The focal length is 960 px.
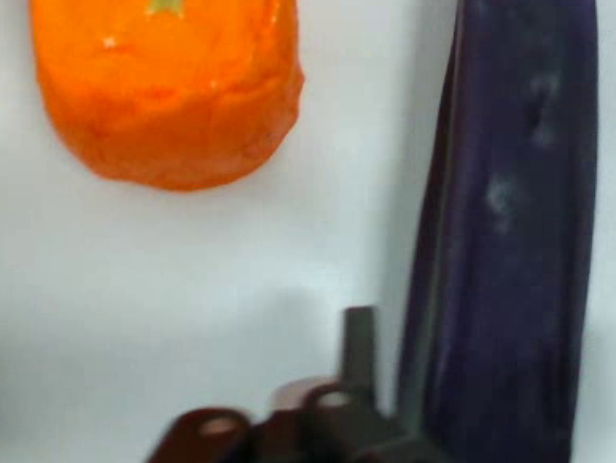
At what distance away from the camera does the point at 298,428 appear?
0.468ft

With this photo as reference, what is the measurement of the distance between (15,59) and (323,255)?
0.283ft

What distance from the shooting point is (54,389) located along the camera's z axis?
0.226 meters

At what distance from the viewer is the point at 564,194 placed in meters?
0.213

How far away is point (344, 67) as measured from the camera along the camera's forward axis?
0.237 metres

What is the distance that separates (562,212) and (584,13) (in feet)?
0.163

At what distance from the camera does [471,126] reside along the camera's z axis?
0.699 ft

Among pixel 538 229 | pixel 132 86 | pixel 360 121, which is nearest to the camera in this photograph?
pixel 132 86

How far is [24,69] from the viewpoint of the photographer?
0.233 m

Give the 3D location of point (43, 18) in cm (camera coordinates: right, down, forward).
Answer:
(-5.0, -4.1, 18.8)

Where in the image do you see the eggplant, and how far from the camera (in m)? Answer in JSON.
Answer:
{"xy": [518, 172], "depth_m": 0.211}

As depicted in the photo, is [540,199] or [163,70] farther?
[540,199]

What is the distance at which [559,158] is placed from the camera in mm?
214

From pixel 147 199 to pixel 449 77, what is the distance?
0.078m

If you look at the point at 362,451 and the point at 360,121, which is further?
the point at 360,121

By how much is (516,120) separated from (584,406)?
7.2 centimetres

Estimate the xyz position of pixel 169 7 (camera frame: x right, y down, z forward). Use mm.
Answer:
(-27, -43, 189)

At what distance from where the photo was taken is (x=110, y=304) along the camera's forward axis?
8.98 inches
